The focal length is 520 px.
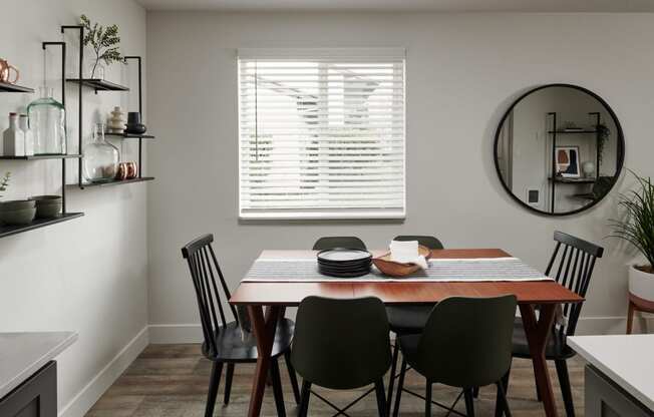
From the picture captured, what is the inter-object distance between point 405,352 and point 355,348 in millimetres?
422

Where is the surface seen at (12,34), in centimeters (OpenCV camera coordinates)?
(-130, -72, 214)

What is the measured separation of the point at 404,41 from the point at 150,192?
2183mm

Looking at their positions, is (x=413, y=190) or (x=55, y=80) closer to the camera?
(x=55, y=80)

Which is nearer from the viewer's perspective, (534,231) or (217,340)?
(217,340)

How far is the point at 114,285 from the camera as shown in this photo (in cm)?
330

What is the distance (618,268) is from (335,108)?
246 cm

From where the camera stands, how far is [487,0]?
3512mm

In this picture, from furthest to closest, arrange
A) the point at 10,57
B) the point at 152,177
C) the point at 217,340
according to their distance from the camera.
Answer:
the point at 152,177 > the point at 217,340 > the point at 10,57

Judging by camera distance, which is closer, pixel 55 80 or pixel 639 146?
pixel 55 80

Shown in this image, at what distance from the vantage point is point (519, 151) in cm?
384

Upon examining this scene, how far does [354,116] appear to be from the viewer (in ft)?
12.7

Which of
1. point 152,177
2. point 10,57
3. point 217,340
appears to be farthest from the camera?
point 152,177

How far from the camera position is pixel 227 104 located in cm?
382

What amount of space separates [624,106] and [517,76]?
84 cm

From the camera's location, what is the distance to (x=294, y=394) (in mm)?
2945

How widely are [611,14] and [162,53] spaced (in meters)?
3.30

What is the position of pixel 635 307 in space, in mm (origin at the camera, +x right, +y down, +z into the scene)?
(2174, 696, 3656)

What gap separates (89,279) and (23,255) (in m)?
0.71

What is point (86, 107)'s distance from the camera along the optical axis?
2.87 m

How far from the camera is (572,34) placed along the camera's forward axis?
12.5ft

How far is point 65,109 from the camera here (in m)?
2.57

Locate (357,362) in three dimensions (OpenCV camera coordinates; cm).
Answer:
(12, 62, 209)
